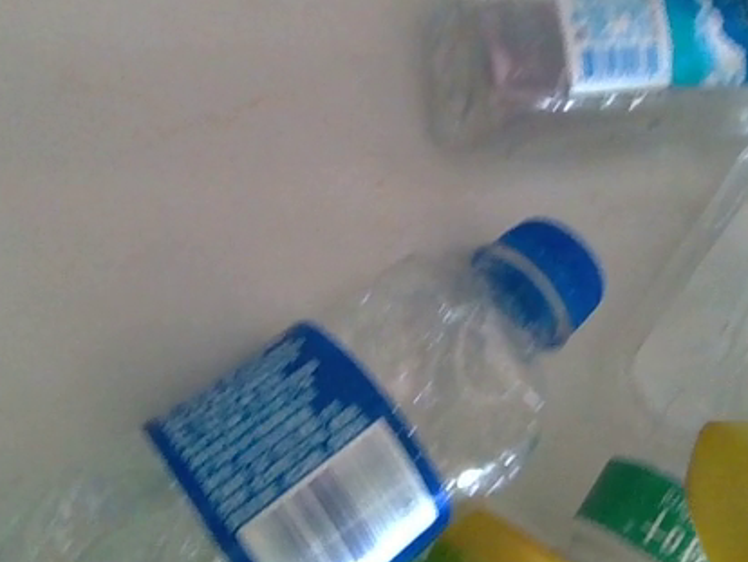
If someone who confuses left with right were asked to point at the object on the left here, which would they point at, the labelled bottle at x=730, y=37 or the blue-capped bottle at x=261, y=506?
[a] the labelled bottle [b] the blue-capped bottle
a
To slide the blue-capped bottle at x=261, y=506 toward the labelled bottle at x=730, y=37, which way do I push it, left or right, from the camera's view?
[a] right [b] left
a
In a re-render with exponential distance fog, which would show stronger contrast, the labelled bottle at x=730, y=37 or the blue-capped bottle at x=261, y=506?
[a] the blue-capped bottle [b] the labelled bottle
a
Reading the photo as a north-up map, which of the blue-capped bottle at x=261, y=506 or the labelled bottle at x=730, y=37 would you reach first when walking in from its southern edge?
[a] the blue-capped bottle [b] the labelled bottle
a
